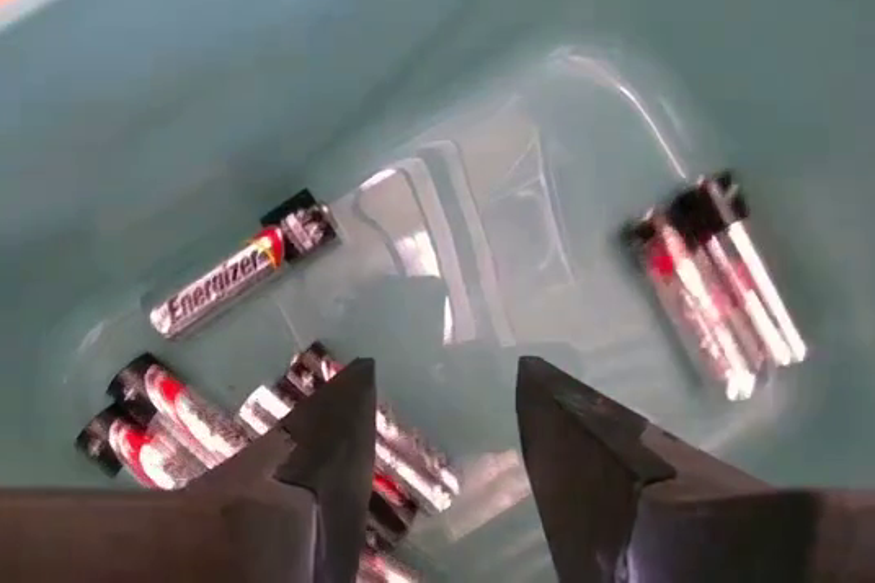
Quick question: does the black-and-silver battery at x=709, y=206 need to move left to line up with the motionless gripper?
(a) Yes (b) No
(a)

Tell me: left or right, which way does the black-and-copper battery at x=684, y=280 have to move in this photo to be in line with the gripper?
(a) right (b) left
(b)

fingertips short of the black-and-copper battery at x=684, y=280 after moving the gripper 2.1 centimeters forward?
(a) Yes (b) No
(a)

